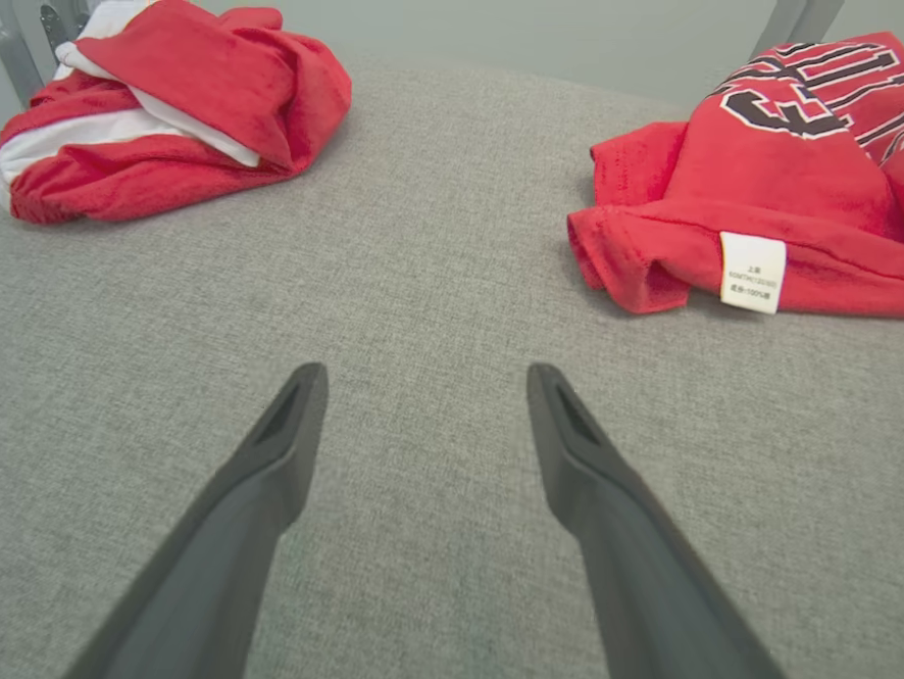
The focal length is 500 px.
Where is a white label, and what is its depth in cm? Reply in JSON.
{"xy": [753, 253], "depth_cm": 19.4}
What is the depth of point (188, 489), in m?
0.150
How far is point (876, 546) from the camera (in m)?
0.147
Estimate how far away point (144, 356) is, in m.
0.175
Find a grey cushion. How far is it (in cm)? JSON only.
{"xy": [18, 379], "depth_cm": 16.8}
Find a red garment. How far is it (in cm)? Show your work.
Location: (204, 85)
Endpoints: (14, 117), (350, 98)
Size in the image = sqrt((350 - 14)^2 + (117 - 98)^2) = 337 px
True size: about 15.3 cm
Depth = focal length * true size / size in the image = 500 * 15.3 / 337 = 22.7 cm
